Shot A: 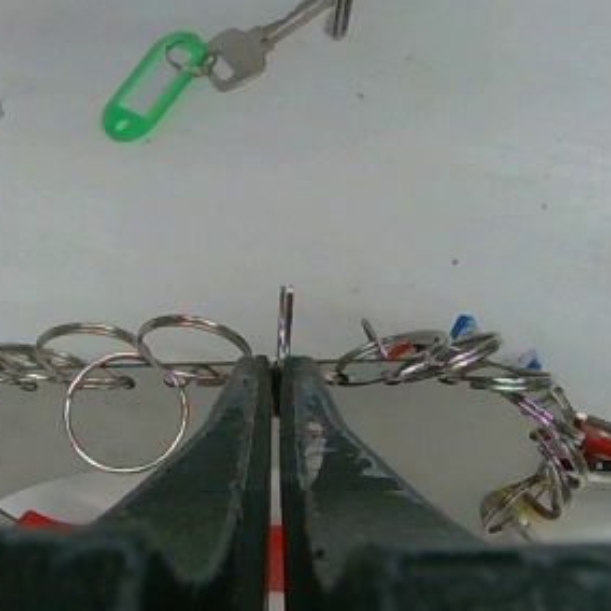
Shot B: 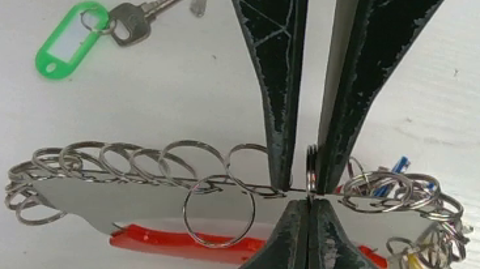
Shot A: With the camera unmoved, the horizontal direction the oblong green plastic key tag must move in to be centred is right.
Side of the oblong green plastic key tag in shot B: left.
